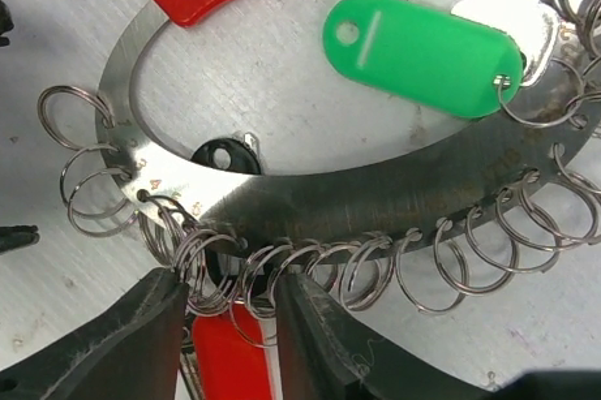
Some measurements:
Question: How far are the fingers' ends from the red key at pixel (236, 382)? I need it in centimetres. Just the number.
Answer: 5.1

Question: How far in front of the tool tip does the green key at pixel (406, 47) sit along the gripper's pointing direction, ignoring sideways offset? I need it in centimetres. Just the number.
Answer: 3.7

Question: how far sideways is the green key at pixel (406, 47) from the tool tip
I need it in centimetres. Just the number. Positive means right.
Answer: 4.4

